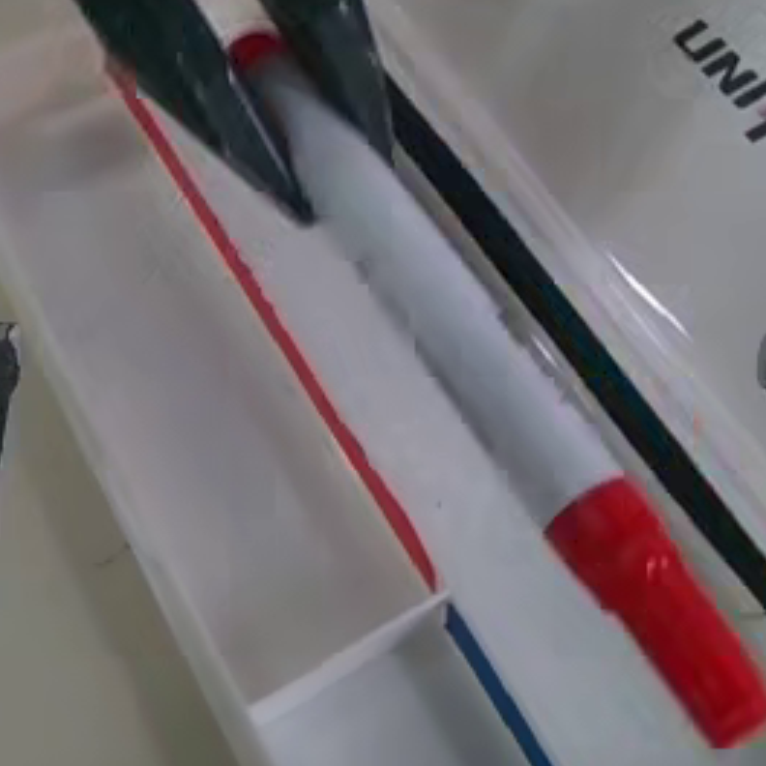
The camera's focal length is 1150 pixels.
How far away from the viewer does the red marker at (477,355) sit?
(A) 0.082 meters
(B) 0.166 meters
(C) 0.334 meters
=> (B)
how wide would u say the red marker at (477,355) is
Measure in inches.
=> 0.5 inches
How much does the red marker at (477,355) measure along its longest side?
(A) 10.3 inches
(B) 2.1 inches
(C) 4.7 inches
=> (C)
